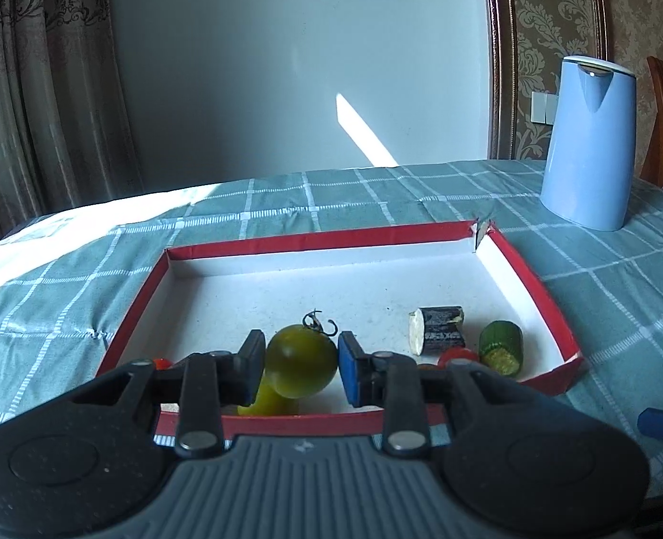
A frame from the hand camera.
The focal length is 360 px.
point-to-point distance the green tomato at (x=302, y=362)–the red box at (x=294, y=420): 5.6 centimetres
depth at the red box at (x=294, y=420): 17.1 centimetres
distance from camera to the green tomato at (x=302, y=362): 13.4 centimetres
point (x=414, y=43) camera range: 84.5 centimetres
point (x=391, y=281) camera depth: 31.4 centimetres
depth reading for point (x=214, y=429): 6.4 centimetres
